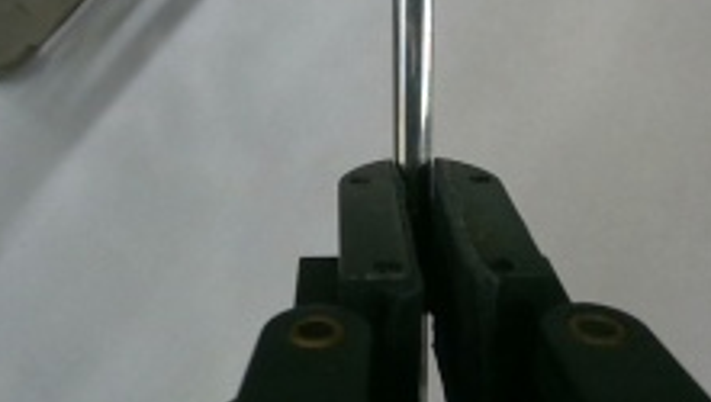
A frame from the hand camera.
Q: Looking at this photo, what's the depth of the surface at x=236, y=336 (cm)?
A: About 17.5 cm
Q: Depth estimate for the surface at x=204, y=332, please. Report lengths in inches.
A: About 6.9 in
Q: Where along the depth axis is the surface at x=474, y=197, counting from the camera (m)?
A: About 0.090 m
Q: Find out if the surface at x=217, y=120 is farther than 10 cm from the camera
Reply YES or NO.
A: YES
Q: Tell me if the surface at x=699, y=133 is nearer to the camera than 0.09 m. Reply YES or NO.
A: NO
